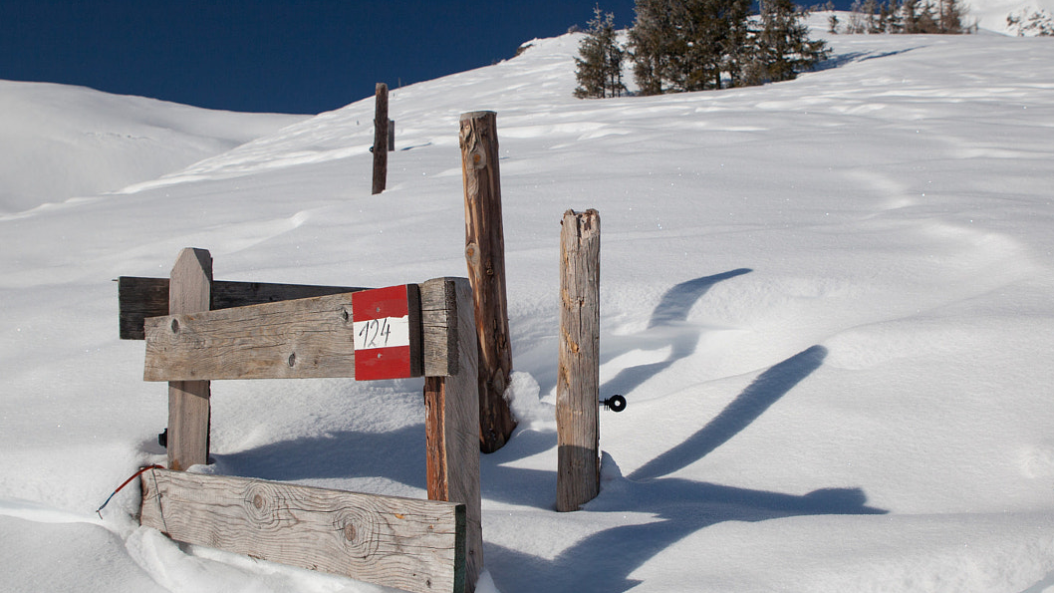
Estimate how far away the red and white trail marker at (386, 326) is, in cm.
221.3
